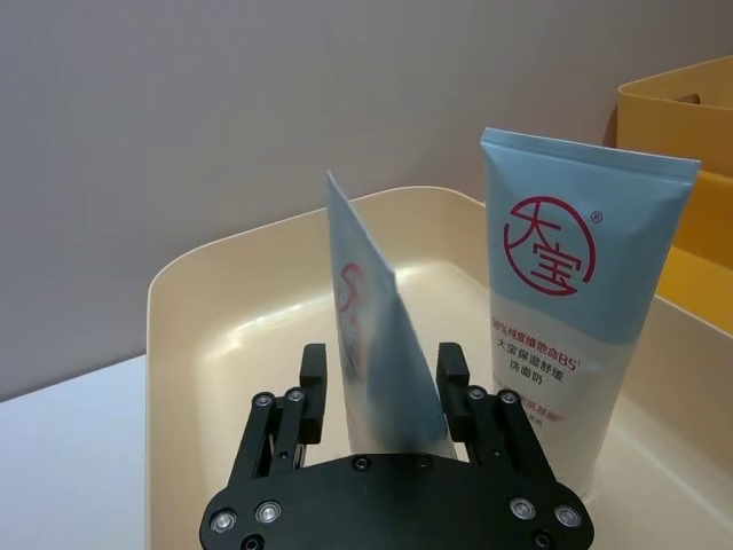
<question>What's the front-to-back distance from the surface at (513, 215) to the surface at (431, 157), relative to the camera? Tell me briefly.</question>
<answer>Something like 22.6 cm.</answer>
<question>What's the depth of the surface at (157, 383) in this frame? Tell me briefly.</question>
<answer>23.8 cm or so.</answer>
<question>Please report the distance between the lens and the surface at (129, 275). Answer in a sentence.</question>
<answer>That's 34.4 cm.</answer>
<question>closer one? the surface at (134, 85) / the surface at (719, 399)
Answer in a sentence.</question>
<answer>The surface at (719, 399) is the nearer one.</answer>
